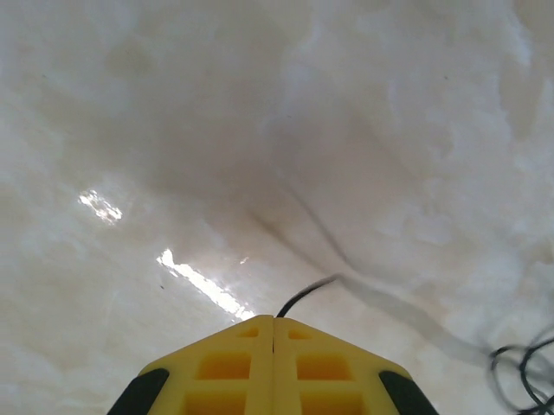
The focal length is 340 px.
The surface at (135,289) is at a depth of 13 cm.
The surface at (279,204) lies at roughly 12 cm from the camera.
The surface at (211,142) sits 11 cm from the camera.
